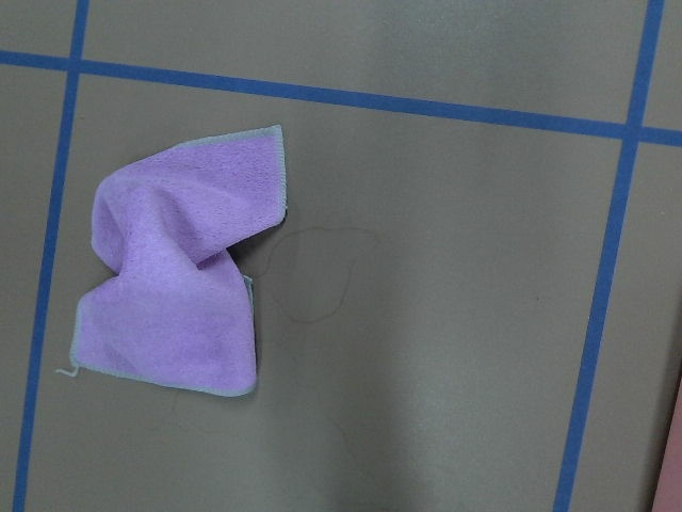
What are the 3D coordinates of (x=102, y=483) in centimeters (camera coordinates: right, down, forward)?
(-18.5, 17.7, 38.0)

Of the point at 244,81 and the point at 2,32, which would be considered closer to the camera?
the point at 244,81

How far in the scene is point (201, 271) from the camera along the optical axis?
1.087ft

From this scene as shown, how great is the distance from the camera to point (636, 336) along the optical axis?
12.73 inches

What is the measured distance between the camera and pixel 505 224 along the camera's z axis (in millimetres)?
332

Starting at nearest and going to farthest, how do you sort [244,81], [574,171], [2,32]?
[574,171], [244,81], [2,32]

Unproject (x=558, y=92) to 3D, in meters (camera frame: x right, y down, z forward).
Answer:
(0.143, -0.107, 0.324)

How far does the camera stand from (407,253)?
342 mm

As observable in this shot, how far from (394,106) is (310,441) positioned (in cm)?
24.5

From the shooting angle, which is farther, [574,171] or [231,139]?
[231,139]

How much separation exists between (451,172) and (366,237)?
2.88 inches

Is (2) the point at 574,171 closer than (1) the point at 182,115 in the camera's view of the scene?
Yes

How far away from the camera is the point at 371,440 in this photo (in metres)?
0.35

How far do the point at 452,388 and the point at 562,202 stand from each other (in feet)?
0.48

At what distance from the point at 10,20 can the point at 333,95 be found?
259mm

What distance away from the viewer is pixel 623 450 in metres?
0.33

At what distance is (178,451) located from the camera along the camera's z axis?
37.1 centimetres

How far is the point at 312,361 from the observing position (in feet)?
1.16

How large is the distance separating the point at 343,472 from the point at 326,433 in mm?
30

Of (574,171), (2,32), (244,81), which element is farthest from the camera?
(2,32)

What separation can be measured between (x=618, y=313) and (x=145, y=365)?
322 millimetres

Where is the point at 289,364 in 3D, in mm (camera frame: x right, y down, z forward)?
(-38, 80, 357)

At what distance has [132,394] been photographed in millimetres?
375
